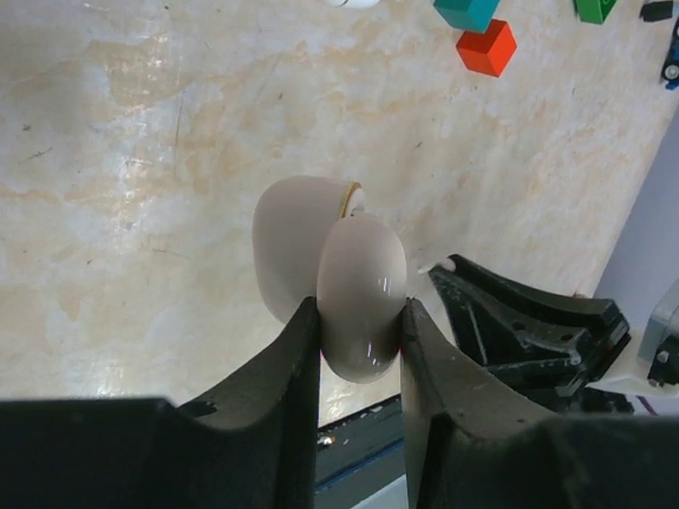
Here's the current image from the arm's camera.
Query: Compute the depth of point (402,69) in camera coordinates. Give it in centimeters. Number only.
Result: 29.9
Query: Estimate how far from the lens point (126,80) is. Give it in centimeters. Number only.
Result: 20.0
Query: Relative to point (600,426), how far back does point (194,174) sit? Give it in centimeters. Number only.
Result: 20.4
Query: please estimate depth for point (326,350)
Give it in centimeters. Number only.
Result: 13.1
